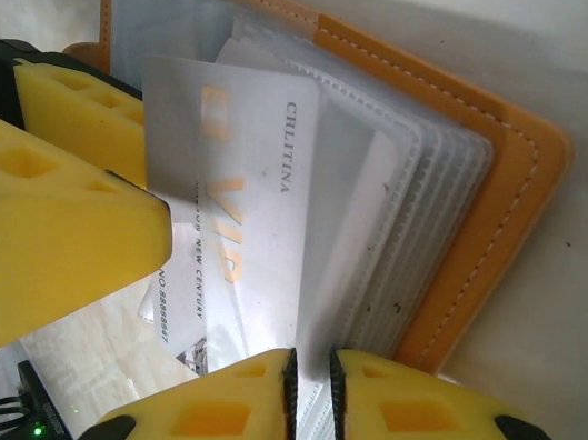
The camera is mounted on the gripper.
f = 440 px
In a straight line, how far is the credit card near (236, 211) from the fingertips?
About 38 millimetres.
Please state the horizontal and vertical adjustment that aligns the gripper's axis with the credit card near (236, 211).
Left: 18 millimetres and up: 29 millimetres.
